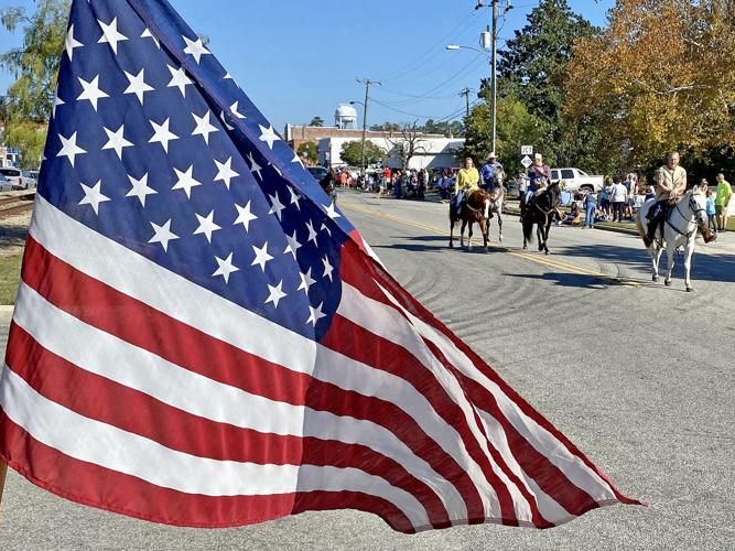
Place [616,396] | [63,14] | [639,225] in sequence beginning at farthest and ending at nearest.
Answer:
1. [63,14]
2. [639,225]
3. [616,396]

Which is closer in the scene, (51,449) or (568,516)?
(51,449)

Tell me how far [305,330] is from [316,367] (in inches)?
4.8

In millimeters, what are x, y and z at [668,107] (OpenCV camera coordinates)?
(12150, -6787, 35948)

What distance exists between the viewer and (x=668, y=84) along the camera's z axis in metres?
37.0

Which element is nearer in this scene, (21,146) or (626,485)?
(626,485)

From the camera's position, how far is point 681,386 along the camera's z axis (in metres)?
8.54

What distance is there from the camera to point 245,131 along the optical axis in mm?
2650

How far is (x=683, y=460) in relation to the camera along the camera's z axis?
6.34m

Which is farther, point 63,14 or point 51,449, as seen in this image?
point 63,14

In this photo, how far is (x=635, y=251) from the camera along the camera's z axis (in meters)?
23.2

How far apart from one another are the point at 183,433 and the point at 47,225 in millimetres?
707

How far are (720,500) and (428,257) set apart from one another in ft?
50.2

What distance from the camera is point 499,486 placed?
2.89 meters

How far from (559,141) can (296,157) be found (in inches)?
2915

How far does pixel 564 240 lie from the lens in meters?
26.2

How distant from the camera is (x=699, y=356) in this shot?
9929 millimetres

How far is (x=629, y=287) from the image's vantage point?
51.7 ft

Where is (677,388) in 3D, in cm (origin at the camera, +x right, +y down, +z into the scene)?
(294, 107, 845)

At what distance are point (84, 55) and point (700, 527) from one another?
14.2 feet

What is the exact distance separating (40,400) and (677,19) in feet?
124

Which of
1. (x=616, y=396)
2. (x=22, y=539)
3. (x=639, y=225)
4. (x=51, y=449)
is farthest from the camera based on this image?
(x=639, y=225)

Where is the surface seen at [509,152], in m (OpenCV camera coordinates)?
(9.95, -8.60, 62.36)
